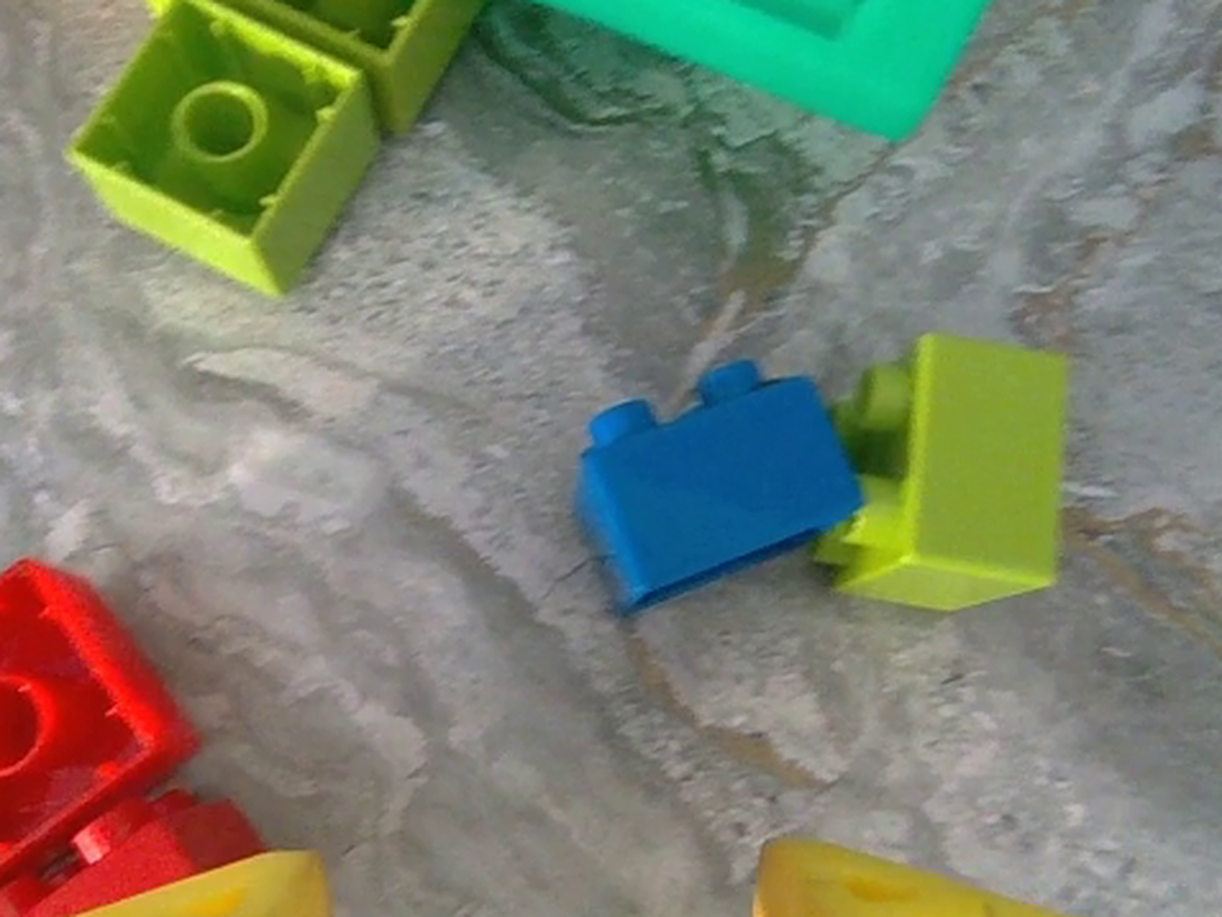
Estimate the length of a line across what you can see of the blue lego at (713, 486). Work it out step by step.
True span ≈ 2.1 cm
Edge pixels: (684, 416), (746, 565)
Span in pixels = sqrt((746 - 684)^2 + (565 - 416)^2) = 161 px
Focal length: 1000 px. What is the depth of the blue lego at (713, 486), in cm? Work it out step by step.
Depth = focal length * true span / span in pixels = 1000 * 2.1 / 161 = 13.0 cm
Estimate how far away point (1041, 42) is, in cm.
17.7
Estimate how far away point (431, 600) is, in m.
0.155
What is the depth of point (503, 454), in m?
0.159
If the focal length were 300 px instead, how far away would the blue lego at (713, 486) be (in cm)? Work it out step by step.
Depth = focal length * true span / span in pixels = 300 * 2.1 / 161 = 3.9 cm
